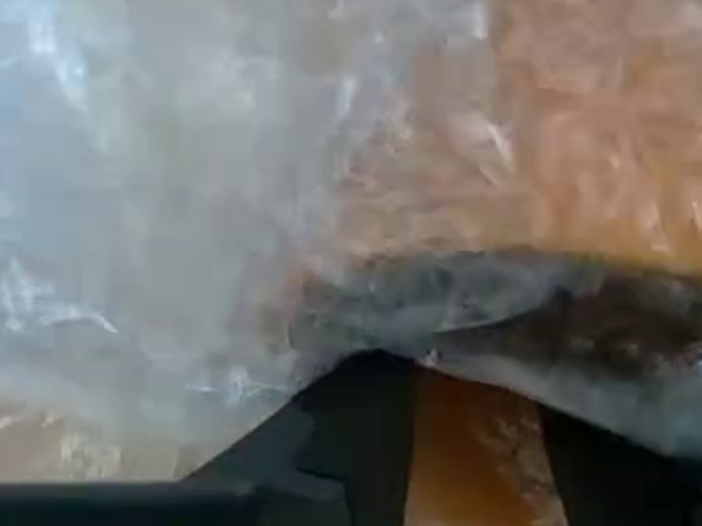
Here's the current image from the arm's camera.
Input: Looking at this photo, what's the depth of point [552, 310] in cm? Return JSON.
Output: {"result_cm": 8.5}
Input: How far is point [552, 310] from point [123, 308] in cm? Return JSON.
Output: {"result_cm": 12.2}
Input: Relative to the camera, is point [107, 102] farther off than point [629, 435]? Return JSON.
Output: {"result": true}
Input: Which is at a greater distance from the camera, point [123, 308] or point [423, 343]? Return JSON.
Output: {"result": "point [123, 308]"}
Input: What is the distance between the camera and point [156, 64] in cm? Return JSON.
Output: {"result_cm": 18.9}
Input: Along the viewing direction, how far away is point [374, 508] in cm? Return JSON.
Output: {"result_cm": 7.1}
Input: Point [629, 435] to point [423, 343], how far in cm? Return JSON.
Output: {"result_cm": 3.2}
